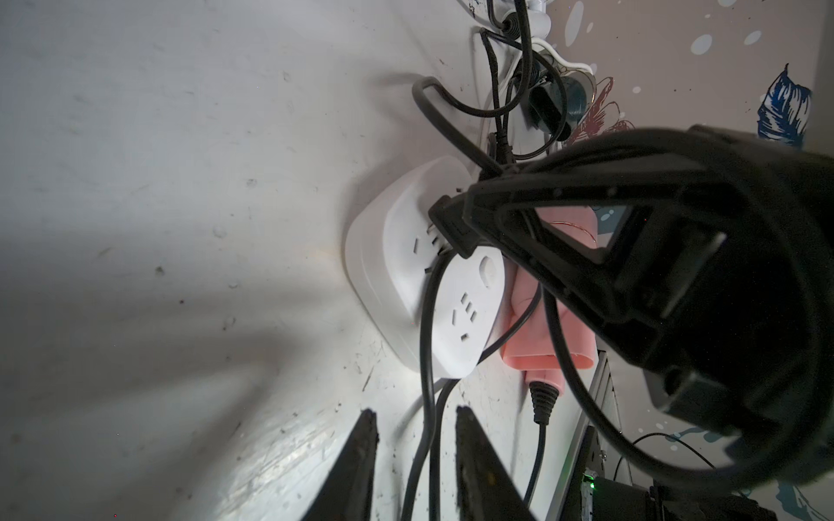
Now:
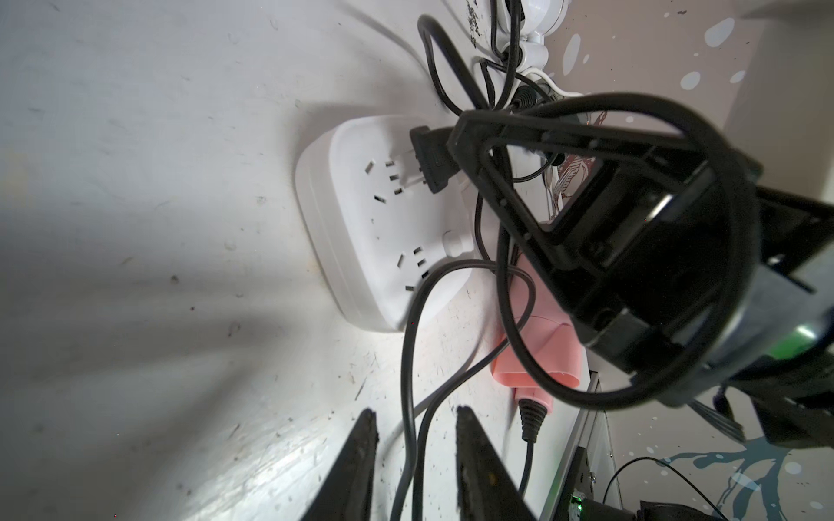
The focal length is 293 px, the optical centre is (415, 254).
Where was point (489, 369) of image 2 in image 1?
[499, 353]
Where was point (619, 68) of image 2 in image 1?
[625, 35]
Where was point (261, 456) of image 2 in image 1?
[266, 453]
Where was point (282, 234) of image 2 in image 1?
[276, 219]
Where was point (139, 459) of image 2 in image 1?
[133, 465]
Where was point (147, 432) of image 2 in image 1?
[140, 436]
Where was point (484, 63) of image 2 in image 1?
[484, 33]
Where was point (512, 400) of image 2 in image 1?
[522, 383]
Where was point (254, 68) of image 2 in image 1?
[236, 37]
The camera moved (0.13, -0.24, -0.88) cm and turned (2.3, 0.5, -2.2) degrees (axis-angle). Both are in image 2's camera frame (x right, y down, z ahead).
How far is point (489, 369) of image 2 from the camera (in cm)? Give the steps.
Same point in image 1: (499, 353)
Lens distortion: small
With the camera's turn undone = (499, 353) rotated by (-2.3, -0.5, 2.2) degrees = (493, 369)
Disparity in x = 493 − 489 = 4 px, too small to triangulate
Estimated depth ≈ 25.0 cm
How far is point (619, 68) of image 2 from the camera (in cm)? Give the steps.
Same point in image 1: (625, 35)
Lens distortion: small, but non-square pixels can throw off triangulation
Estimated depth ≈ 51.3 cm
